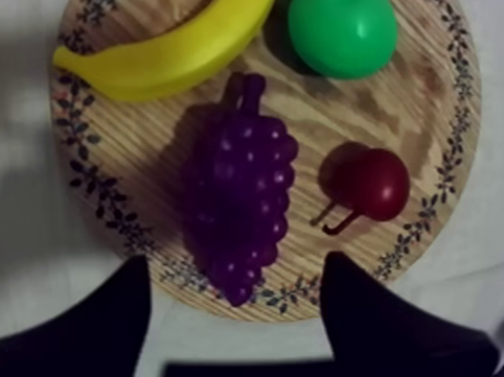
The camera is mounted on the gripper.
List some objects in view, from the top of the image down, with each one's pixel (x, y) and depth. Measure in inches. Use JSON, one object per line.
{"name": "purple toy grape bunch", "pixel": [241, 174], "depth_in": 8.5}
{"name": "red toy cherry", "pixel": [374, 184], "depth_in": 9.6}

